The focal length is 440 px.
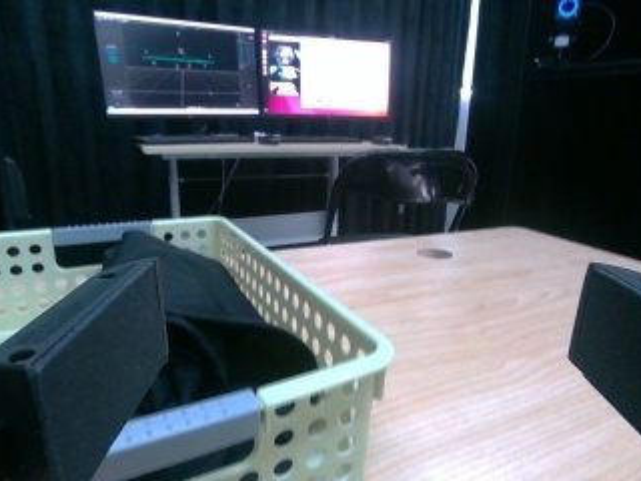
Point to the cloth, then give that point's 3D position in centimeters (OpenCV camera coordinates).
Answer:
(201,295), at (-7.0, 3.2, 25.6)

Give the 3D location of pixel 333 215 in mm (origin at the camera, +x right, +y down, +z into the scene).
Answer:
(36, -69, 1200)

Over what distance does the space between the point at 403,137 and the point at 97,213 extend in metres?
1.681

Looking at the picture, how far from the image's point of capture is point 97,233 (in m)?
0.376

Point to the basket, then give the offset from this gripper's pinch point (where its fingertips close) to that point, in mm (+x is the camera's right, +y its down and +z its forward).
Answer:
(331, 347), offset (-5, 49, 117)

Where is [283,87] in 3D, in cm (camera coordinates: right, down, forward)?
(-16.1, -66.9, 189.9)

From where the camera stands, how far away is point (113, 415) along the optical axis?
0.073 meters

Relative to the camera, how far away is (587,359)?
0.090 m

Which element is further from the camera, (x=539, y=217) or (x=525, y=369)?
(x=539, y=217)

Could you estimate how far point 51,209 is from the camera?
74.83 inches

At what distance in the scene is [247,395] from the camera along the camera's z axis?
0.155 metres

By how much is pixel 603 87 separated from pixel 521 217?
19.30 inches

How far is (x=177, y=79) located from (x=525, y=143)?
1336 millimetres

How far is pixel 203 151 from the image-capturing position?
145.6 centimetres

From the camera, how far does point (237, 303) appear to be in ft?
1.010

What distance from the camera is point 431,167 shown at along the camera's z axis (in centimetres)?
115.7

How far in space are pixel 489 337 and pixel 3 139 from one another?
1.506m

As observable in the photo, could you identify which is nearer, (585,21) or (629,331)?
(629,331)

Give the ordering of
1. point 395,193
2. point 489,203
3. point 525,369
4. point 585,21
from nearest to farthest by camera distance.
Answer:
point 525,369, point 395,193, point 585,21, point 489,203
